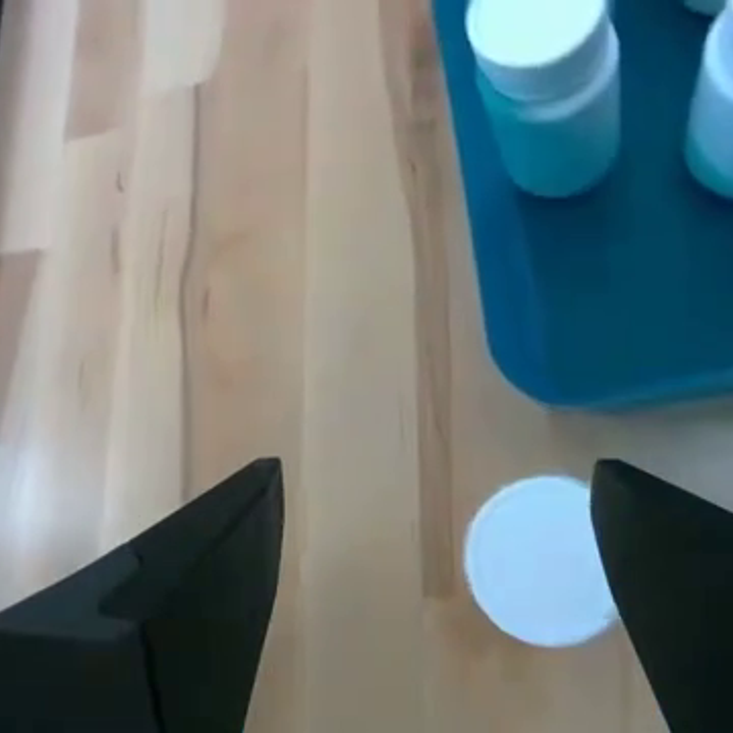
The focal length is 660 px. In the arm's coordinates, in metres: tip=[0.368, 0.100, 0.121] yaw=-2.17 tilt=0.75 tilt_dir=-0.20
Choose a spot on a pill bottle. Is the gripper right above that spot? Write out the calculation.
Pill bottle: pixel (542, 560)
Where the gripper would land: (493, 517)
Offset right in the image ≈ 0.010 m
Offset up in the image ≈ -0.010 m
Image right, in the arm's axes = (cos(yaw), sin(yaw)) = (cos(-2.17), sin(-2.17)) = (-0.564, -0.826)
Image up, in the arm's axes = (-sin(yaw), cos(yaw)) = (0.826, -0.564)
Move = offset right · image right + offset up · image up = 0.010 · (-0.564, -0.826) + (-0.010) · (0.826, -0.564) = (-0.014, -0.003) m
Goal = tip + move = (0.368, 0.100) + (-0.014, -0.003) = (0.354, 0.097) m
Distance to move = √((-0.014)² + (-0.003)²) = 0.014 m
Lined up (within 0.02 m)? 0.014 < 0.02, so yes
